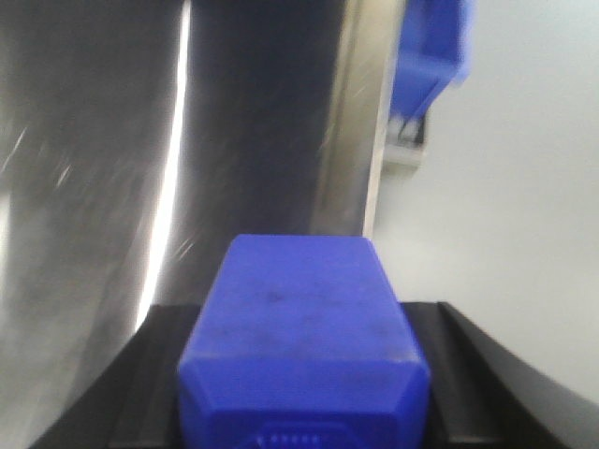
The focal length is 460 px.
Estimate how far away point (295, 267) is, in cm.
11.3
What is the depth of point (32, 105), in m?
0.291
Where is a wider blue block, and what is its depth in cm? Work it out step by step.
Position in the image: (302, 355)
Endpoints: (188, 342), (416, 342)
Apparent span = 416 - 188 = 228 px
Real span ≈ 3.9 cm
Distance from the camera = focal length · real span / apparent span = 460 · 3.9 / 228 = 7.9 cm
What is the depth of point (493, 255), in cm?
99.8
